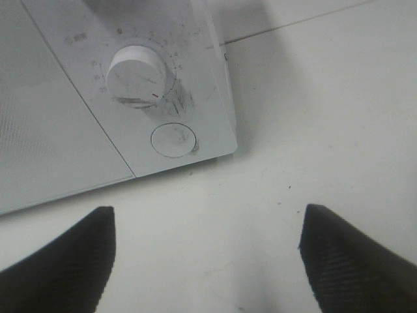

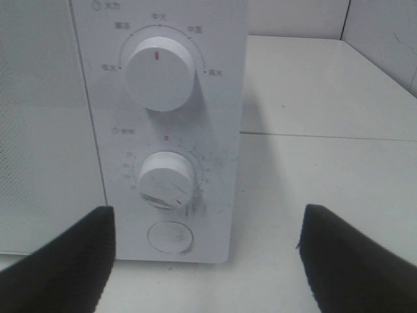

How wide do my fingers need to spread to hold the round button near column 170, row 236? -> Approx. 3.6cm.
